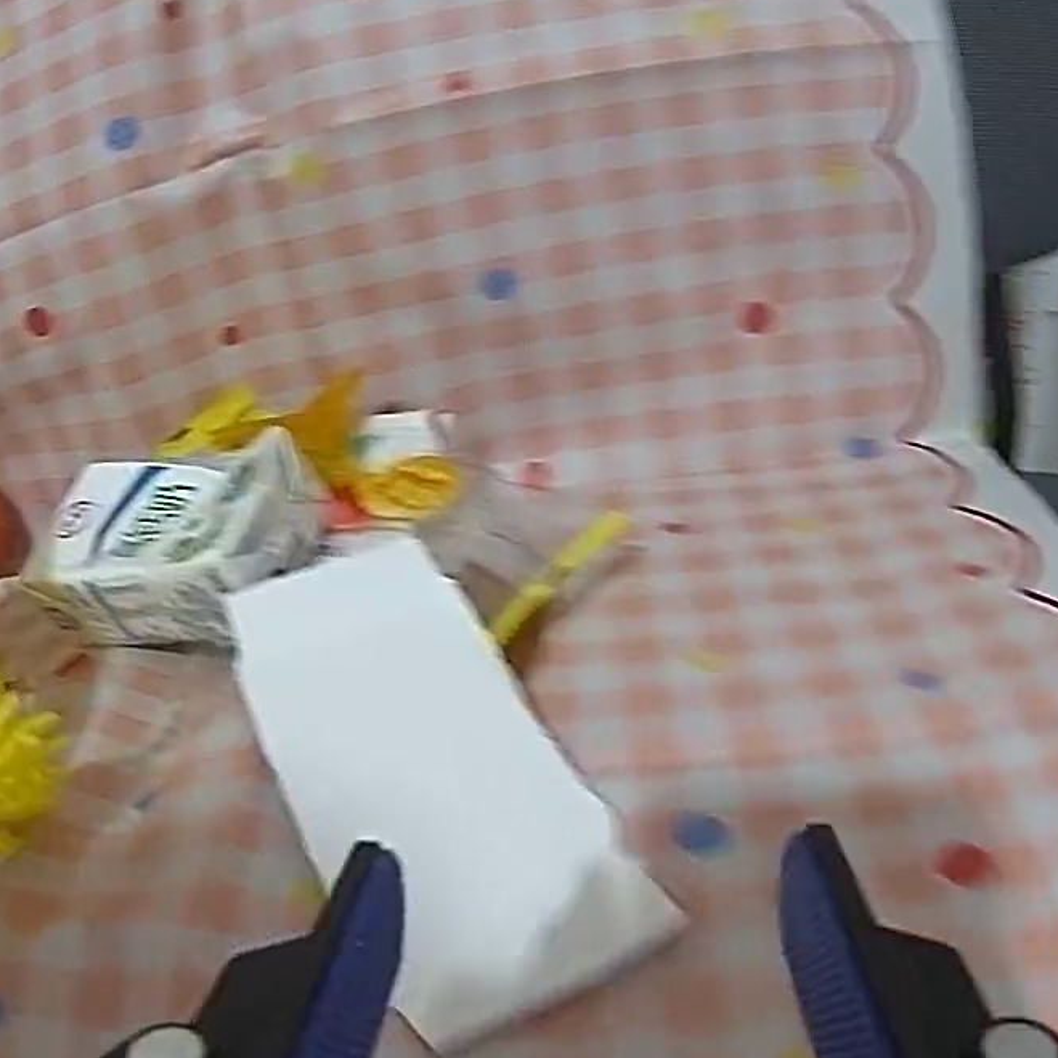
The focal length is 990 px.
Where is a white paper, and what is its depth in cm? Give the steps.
Location: (395, 728)
Edges: (307, 849), (537, 720)
Size in pixels = sqrt((537 - 307)^2 + (849 - 720)^2) = 264 px
True size: about 7.6 cm
Depth = focal length * true size / size in pixels = 990 * 7.6 / 264 = 28.5 cm
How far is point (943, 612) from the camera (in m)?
0.341
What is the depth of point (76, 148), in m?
0.359
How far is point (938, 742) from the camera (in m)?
0.285
